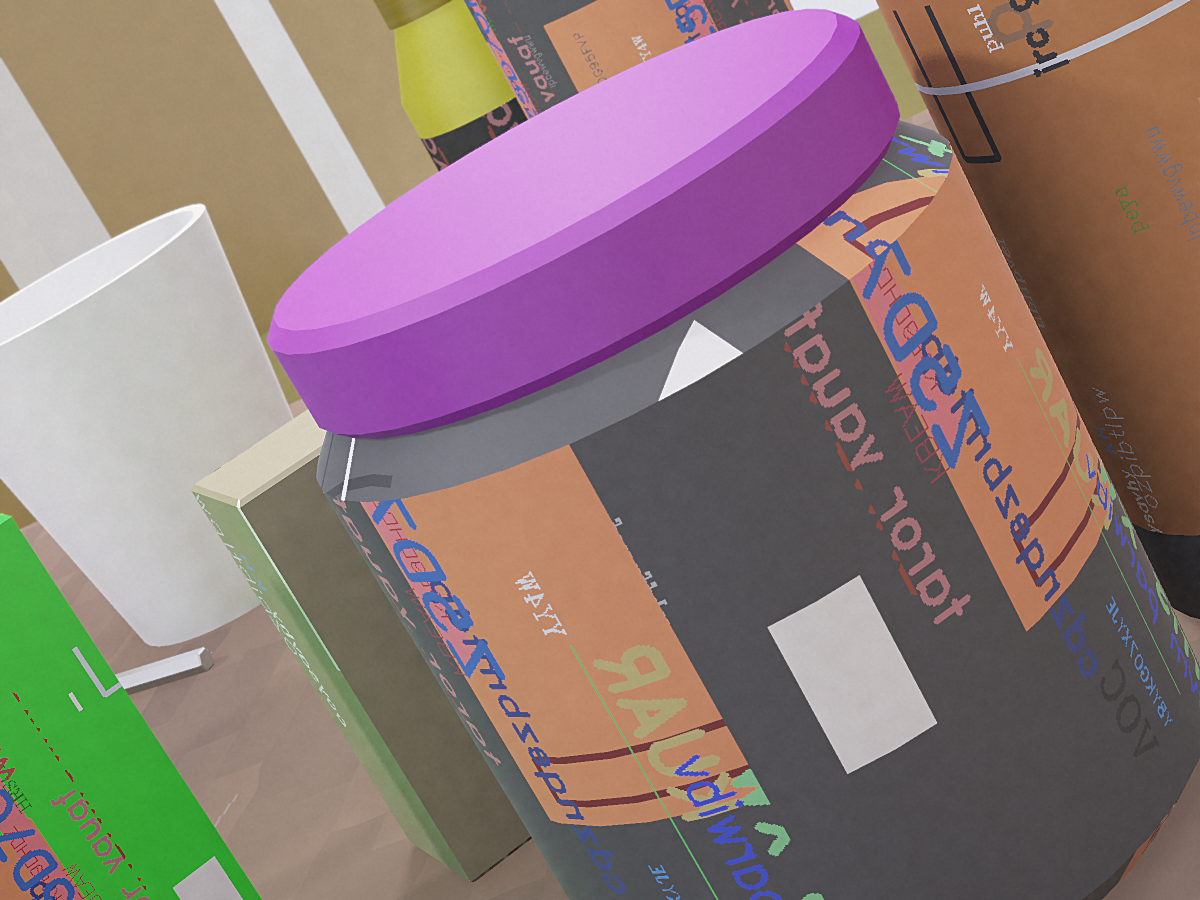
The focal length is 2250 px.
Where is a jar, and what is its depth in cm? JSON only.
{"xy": [747, 496], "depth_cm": 24.2}
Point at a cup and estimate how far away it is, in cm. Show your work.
Pixel: (137, 417)
Edge pixels: (16, 494), (278, 384)
Size in the image = √((278 − 16)² + (494 − 384)²) = 284 px
Real size ≈ 6.8 cm
Distance = focal length × real size ÷ size in the image = 2250 × 6.8 ÷ 284 = 53.9 cm
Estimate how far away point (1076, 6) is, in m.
0.28
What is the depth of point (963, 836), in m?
0.26
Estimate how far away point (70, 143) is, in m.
4.79
